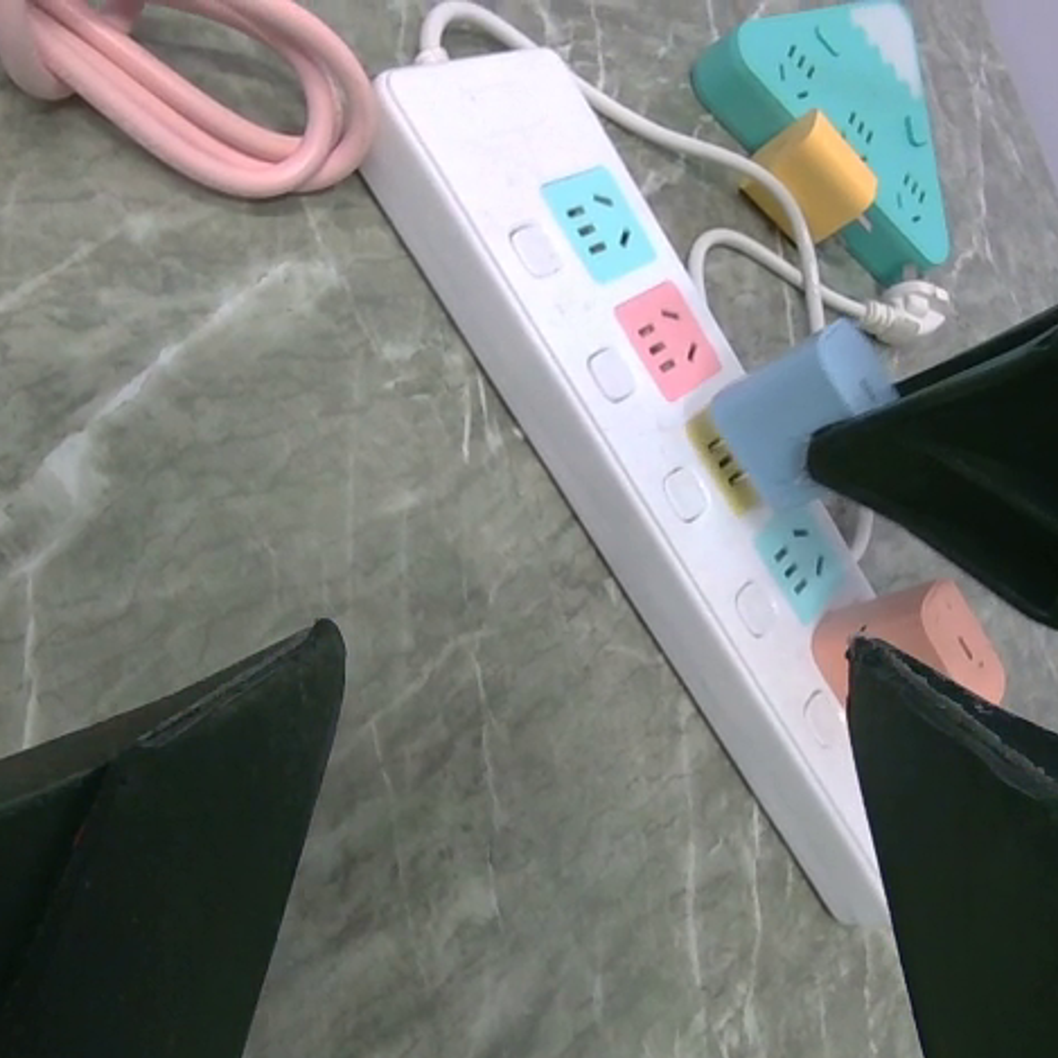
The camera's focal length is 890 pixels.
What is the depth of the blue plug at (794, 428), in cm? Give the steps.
Real size: about 4.9 cm
Edge pixels: (738, 463), (887, 373)
Apparent size = sqrt((887 - 738)^2 + (463 - 373)^2) = 174 px
Depth = focal length * real size / apparent size = 890 * 4.9 / 174 = 25.1 cm
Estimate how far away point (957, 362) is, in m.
0.24
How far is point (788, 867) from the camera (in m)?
0.29
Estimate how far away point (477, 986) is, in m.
0.21
